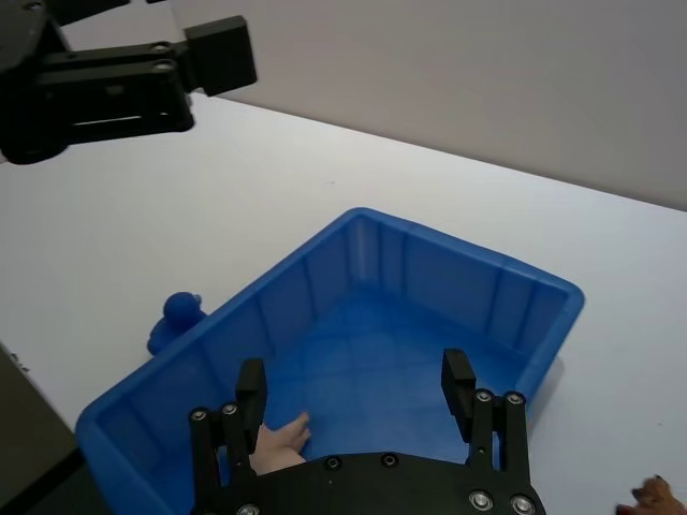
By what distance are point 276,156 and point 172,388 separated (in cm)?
39.7

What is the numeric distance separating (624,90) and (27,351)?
0.599 m

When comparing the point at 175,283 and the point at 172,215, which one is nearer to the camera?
the point at 175,283

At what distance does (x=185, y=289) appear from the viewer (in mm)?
400

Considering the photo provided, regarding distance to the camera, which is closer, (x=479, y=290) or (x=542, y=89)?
(x=479, y=290)

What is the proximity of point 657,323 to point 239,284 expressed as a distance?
1.139ft

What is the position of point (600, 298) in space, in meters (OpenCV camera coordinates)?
(0.212, 0.033, 0.344)

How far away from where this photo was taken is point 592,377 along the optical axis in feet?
0.959

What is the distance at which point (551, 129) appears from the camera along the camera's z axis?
46.5 cm

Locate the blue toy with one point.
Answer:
[179,312]

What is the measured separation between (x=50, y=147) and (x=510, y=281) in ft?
0.835

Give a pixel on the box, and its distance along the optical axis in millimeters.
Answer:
[461,259], 293 millimeters

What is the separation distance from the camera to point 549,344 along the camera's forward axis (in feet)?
0.748

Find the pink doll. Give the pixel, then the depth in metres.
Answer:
(282,437), 0.237 metres

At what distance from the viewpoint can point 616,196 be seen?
44.3 centimetres

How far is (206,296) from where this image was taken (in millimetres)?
391

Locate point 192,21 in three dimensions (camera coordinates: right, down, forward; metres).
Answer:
(-0.256, -0.407, 0.722)

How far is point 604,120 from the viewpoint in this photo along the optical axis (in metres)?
0.429

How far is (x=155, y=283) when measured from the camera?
0.410 m

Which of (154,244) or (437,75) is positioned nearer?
(154,244)
